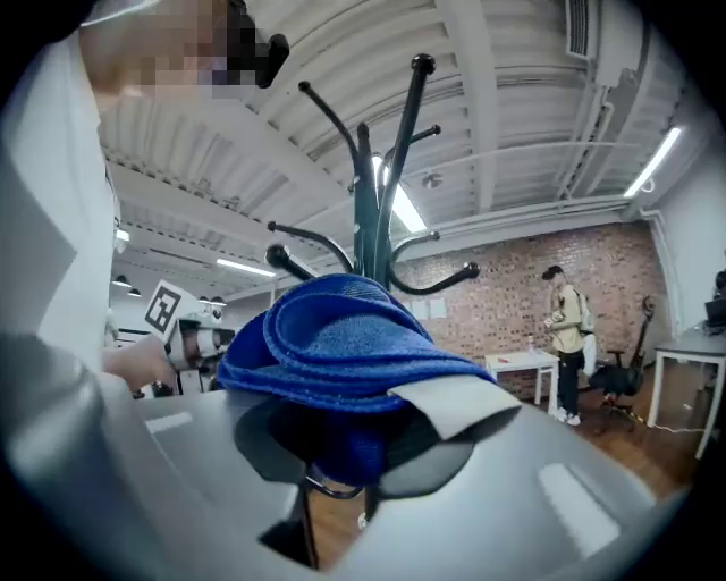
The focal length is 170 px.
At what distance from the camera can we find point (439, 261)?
2406mm

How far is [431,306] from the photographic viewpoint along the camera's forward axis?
2.354 meters

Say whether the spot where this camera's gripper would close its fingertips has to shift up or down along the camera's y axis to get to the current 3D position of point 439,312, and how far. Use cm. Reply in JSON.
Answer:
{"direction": "down", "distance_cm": 33.9}

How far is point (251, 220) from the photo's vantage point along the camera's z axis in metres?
2.297

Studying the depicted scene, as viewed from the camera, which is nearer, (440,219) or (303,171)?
(303,171)

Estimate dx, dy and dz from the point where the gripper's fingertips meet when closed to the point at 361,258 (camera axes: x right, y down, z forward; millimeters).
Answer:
(8, -87, 107)

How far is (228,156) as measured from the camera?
3.940 feet

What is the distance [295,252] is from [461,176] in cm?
283.9

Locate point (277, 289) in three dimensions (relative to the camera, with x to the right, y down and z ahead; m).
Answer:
(-2.274, 0.139, 4.436)

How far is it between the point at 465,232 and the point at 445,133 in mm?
1381

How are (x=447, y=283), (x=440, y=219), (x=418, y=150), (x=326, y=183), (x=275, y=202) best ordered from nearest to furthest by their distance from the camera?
1. (x=447, y=283)
2. (x=418, y=150)
3. (x=326, y=183)
4. (x=275, y=202)
5. (x=440, y=219)

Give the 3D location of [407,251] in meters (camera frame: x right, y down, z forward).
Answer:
(0.761, -0.538, 2.661)

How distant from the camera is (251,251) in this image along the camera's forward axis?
3395 millimetres

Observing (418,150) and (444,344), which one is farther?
(444,344)

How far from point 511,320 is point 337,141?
2.788 metres

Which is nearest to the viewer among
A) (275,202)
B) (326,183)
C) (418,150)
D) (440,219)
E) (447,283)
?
(447,283)

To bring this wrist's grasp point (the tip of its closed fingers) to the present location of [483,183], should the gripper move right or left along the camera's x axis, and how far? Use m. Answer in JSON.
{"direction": "right", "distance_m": 1.302}

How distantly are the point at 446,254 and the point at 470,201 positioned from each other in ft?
2.788

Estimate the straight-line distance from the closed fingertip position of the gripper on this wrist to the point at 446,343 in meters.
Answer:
2.473

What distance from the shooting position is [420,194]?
198.4cm

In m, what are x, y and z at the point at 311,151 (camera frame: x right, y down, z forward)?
(-0.464, -1.269, 1.356)

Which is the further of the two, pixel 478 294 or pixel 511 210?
pixel 478 294

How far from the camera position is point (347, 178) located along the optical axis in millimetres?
1742

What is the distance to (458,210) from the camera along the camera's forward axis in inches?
89.15

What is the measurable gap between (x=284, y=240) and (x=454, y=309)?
2935mm

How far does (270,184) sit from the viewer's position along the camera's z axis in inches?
67.04

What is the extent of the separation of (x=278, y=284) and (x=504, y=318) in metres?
4.884
